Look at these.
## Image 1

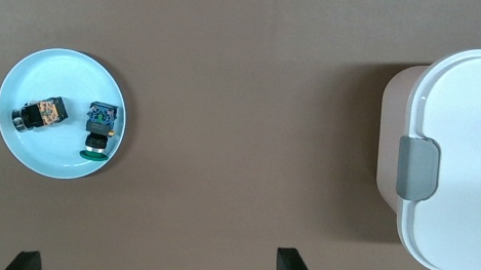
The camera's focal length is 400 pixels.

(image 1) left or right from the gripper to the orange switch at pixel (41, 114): left
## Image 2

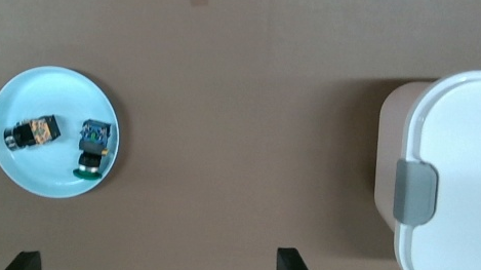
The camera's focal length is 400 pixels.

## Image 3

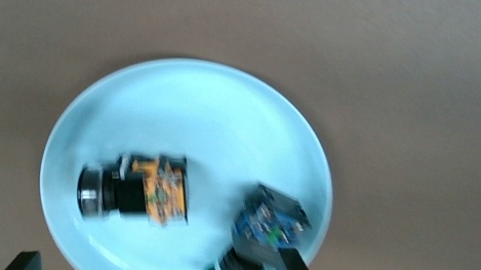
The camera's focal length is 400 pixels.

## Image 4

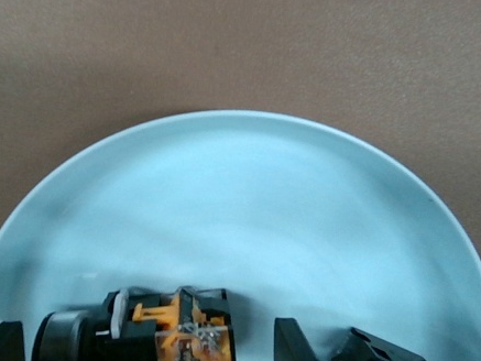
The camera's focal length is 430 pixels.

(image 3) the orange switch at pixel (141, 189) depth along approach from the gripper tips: 7.4cm
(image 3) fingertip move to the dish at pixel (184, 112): 0.8cm right, 5.2cm up, 8.8cm forward
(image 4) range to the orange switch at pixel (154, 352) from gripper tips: 3.1cm
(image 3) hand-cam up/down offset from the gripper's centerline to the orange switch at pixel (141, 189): 0.7cm up
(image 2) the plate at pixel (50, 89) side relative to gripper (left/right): left
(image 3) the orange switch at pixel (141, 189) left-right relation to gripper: left
